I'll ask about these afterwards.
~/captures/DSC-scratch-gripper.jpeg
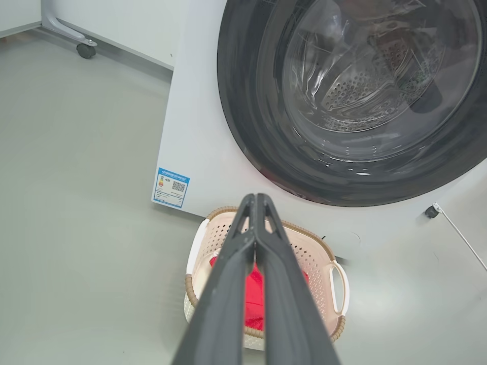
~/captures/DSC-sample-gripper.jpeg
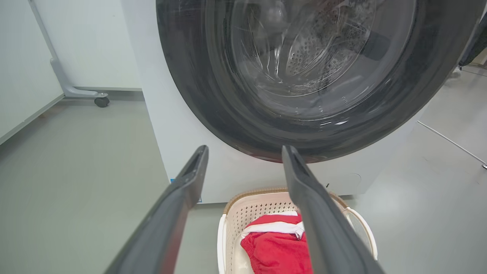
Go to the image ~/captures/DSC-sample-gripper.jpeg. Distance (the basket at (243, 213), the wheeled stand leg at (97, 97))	98.5 cm
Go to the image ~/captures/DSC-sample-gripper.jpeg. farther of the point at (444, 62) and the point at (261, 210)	The point at (261, 210)
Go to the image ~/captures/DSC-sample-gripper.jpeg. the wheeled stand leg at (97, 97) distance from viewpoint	93.6 cm
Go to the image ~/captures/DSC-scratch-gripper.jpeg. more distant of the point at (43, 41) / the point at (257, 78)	The point at (43, 41)
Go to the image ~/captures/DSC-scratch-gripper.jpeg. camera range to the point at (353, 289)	64.5 cm
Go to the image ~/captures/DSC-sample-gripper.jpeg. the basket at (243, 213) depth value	44.4 cm
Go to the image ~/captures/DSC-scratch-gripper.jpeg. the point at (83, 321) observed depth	38.9 cm
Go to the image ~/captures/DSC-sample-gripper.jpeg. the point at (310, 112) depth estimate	36.2 cm
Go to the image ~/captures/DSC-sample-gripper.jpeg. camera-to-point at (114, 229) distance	46.6 cm
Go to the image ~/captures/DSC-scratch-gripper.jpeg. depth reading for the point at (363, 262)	73.4 cm
